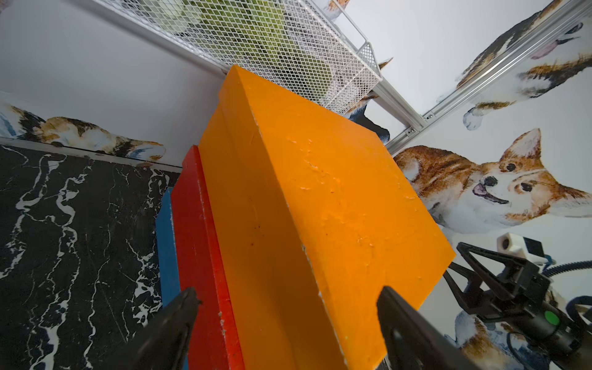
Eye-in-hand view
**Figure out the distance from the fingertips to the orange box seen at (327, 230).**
Around 3 inches, I'd say.

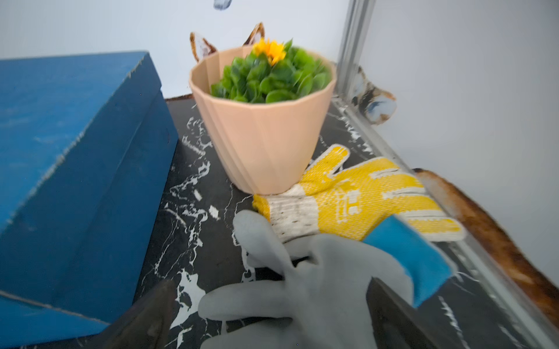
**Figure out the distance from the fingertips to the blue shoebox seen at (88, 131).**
Around 6 inches, I'd say.

